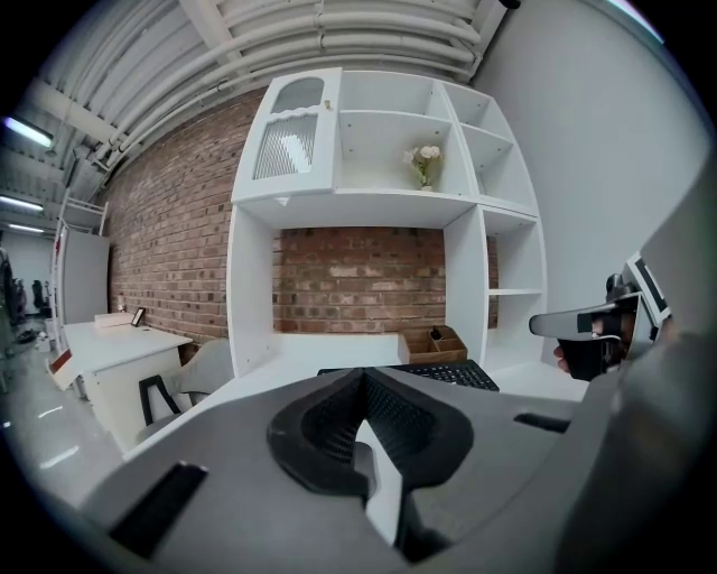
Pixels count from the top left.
depth of the point at (x=204, y=336)
(A) 20.4cm
(B) 10.9cm
(C) 71.5cm
(D) 38.2cm
(C)
How far is the point at (x=343, y=266) from me, looking through this camera?
(A) 27.6cm
(B) 71.1cm
(C) 44.3cm
(D) 17.2cm
(B)
Tell me how far into the scene the point at (x=388, y=170) sits, measured from the camera.
(A) 63.0cm
(B) 97.5cm
(A)
From where this photo was taken, how far away is the point at (x=203, y=306)?
(A) 71.8cm
(B) 39.3cm
(A)
How far into the scene is the point at (x=511, y=260), counting from the camera?
(A) 99.9cm
(B) 54.2cm
(C) 29.4cm
(B)
